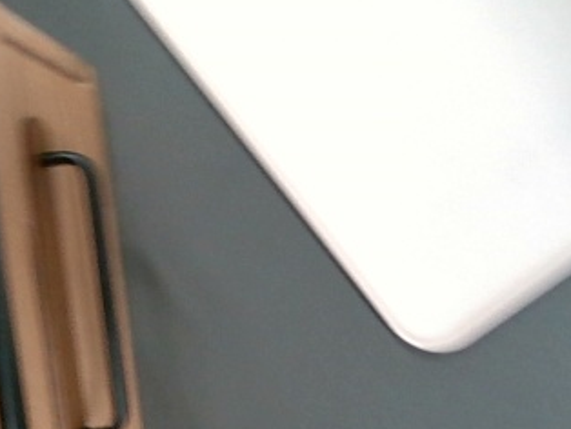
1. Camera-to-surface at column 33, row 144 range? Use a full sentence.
From the lens, the surface at column 33, row 144 is about 15.3 inches away.
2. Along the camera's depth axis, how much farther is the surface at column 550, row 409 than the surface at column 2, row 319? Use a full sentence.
The surface at column 550, row 409 sits deeper in the scene than the surface at column 2, row 319, by 9.5 inches.
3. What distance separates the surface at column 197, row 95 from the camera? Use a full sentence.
Measured from the camera, the surface at column 197, row 95 is 20.5 inches away.
